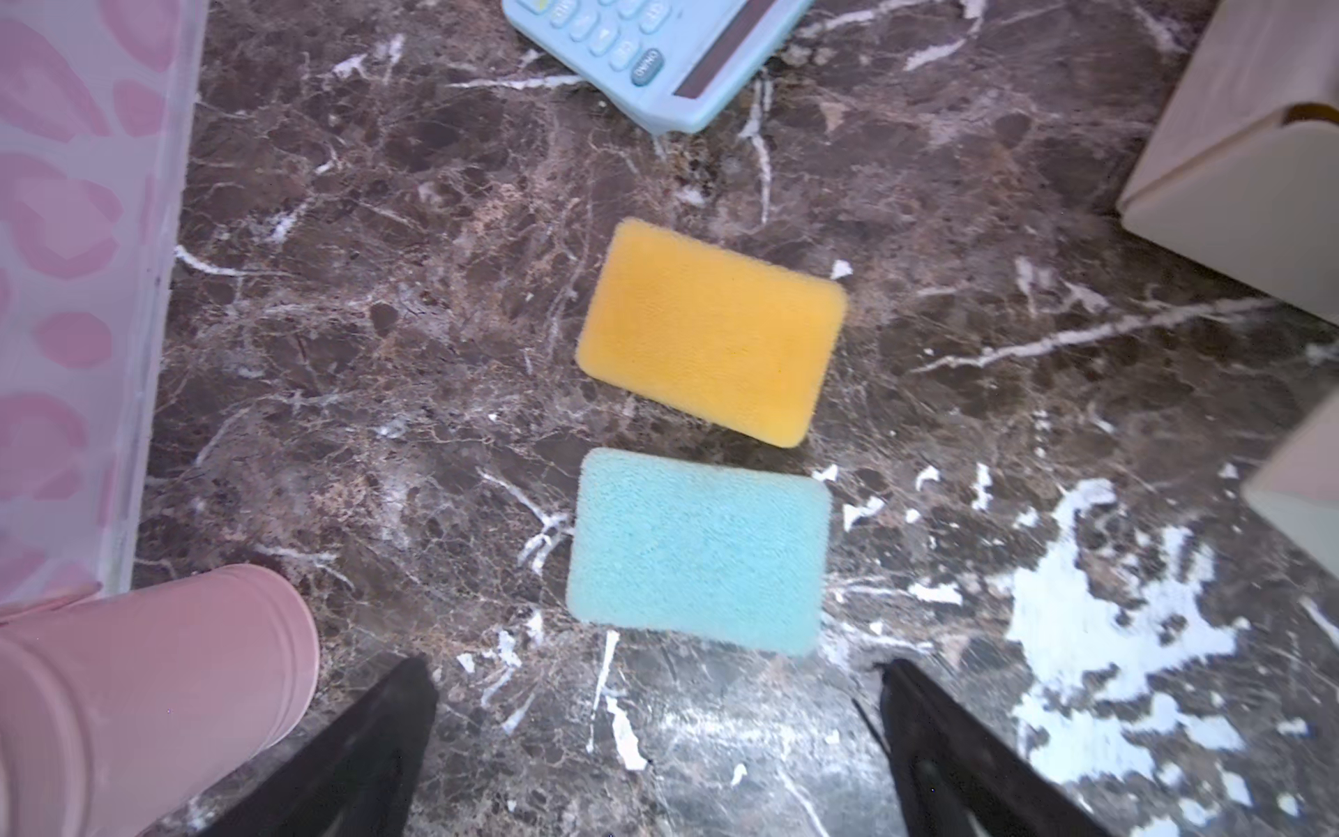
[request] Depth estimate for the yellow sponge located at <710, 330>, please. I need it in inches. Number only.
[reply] 8.1
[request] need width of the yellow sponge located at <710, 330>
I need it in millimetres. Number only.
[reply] 70
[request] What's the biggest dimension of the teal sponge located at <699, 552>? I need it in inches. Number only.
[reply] 4.3
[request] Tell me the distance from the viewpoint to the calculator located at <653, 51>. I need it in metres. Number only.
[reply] 0.217
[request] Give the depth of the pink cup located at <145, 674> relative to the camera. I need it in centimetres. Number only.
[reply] 17.3
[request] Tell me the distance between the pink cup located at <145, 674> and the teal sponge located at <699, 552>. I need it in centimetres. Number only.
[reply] 21.3
